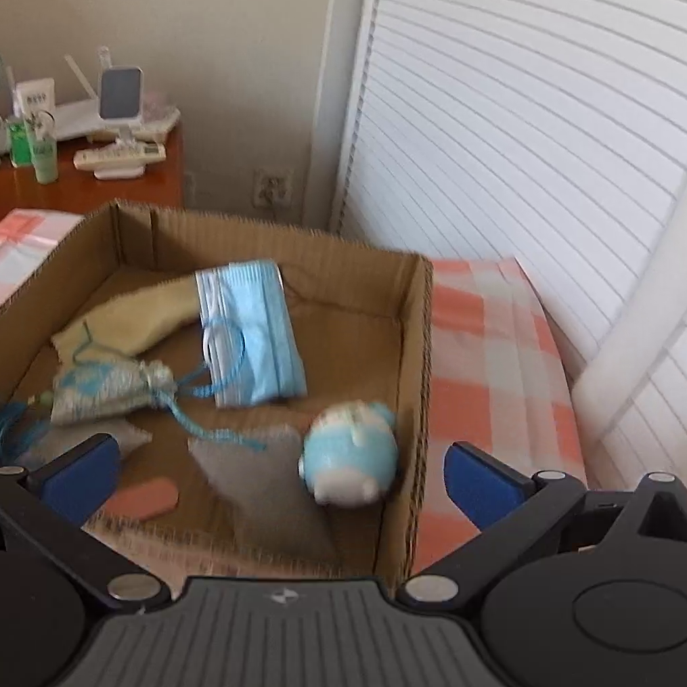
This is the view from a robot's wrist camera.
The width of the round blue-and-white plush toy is 2 in.
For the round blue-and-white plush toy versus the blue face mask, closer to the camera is the round blue-and-white plush toy.
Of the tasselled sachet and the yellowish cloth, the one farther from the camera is the yellowish cloth.
